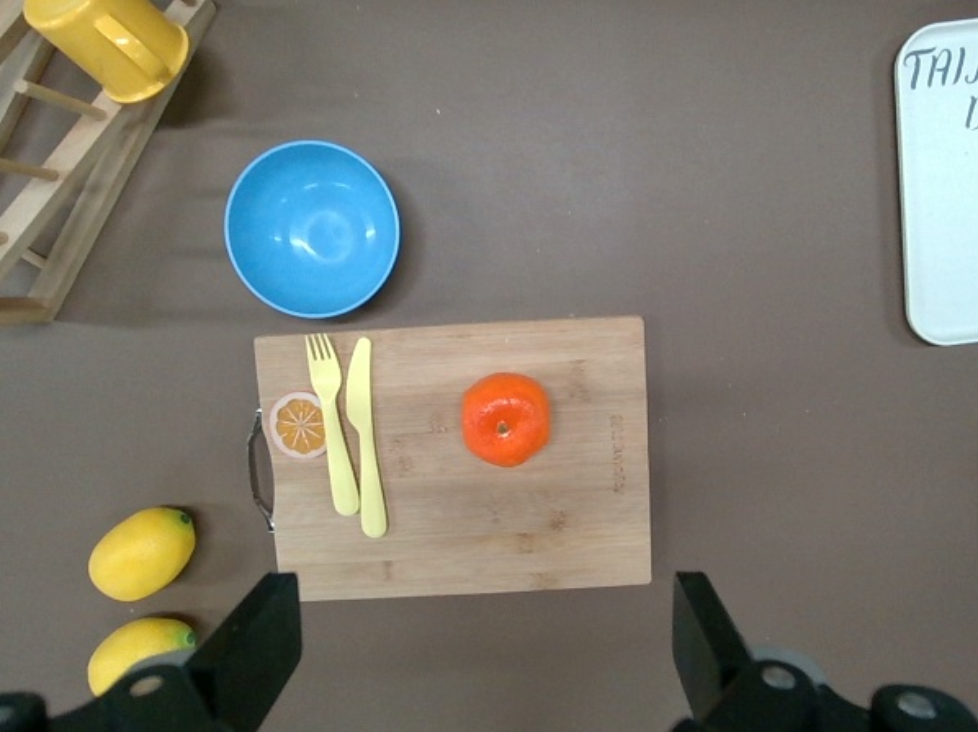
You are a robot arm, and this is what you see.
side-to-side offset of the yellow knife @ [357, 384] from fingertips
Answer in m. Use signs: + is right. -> -0.135
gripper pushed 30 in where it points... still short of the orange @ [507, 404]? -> No
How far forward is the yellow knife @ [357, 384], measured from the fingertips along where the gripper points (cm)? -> 37.4
